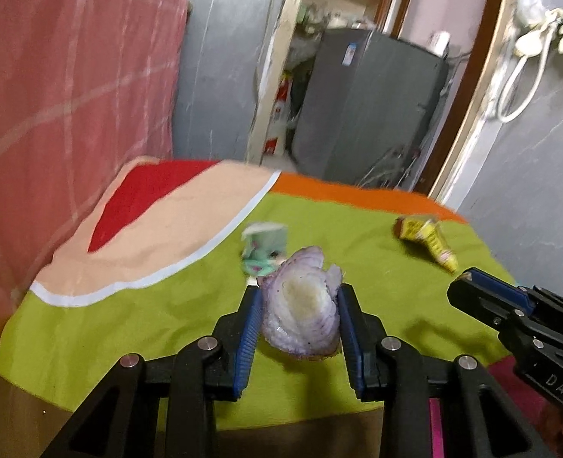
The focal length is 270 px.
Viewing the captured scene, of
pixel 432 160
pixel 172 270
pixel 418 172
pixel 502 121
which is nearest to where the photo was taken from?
pixel 172 270

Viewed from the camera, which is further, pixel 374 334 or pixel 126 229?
pixel 126 229

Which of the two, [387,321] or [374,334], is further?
[387,321]

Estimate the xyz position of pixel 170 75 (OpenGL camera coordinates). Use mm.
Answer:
(-217, 290, -410)

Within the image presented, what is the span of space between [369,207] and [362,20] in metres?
1.945

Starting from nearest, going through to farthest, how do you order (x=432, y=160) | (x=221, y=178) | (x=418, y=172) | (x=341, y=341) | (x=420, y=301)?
1. (x=341, y=341)
2. (x=420, y=301)
3. (x=221, y=178)
4. (x=432, y=160)
5. (x=418, y=172)

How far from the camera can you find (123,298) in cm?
13.3

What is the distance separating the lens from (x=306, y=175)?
1354 millimetres

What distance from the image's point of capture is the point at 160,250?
176 mm

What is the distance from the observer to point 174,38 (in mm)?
360

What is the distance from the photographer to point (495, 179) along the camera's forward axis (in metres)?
0.727

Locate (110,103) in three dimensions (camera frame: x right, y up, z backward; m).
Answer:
(-0.187, 0.133, -0.217)

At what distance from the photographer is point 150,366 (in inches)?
2.75

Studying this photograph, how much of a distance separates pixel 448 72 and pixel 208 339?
1.381m

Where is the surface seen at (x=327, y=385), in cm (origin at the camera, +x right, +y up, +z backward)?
(2.5, -8.9, -12.9)

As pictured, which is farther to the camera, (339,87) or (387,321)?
(339,87)

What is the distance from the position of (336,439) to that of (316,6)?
6.759ft

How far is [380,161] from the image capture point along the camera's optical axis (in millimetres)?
1157

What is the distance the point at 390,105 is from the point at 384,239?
0.993 m

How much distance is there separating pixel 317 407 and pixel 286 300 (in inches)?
2.60

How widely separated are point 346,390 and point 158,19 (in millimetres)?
467

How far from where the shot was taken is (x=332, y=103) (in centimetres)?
107.5

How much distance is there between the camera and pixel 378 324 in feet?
0.294
